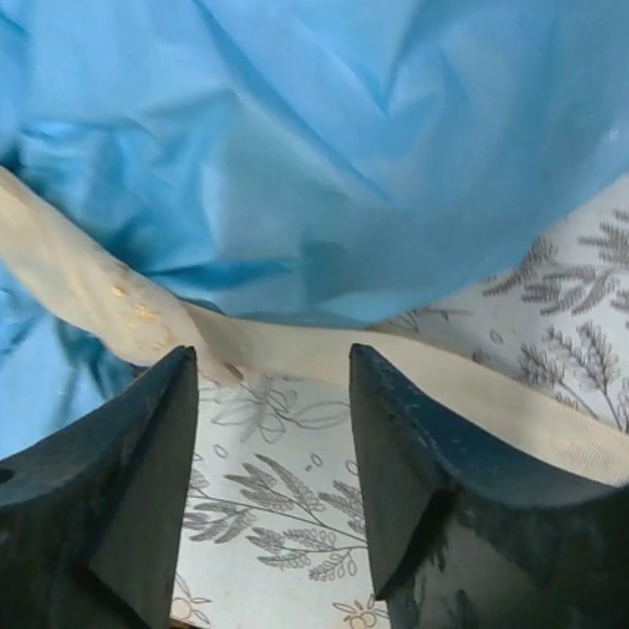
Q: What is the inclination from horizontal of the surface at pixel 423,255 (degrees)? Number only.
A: 62
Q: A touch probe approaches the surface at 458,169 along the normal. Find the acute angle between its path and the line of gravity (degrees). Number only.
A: 50
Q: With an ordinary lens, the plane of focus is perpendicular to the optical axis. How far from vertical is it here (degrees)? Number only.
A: 79
